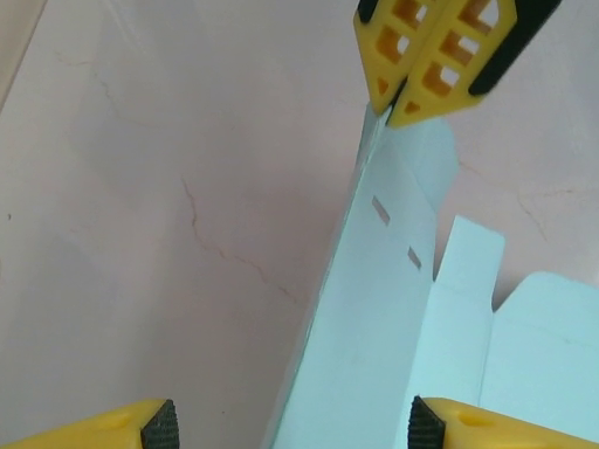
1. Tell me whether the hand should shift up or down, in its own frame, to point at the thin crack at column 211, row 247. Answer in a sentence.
In gripper coordinates, pointing straight at the thin crack at column 211, row 247 requires the gripper to move down.
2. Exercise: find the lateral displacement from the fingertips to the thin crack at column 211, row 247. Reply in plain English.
Roughly 2.4 in to the left for the thin crack at column 211, row 247.
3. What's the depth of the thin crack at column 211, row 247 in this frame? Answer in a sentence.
The thin crack at column 211, row 247 sits about 13.9 in away.
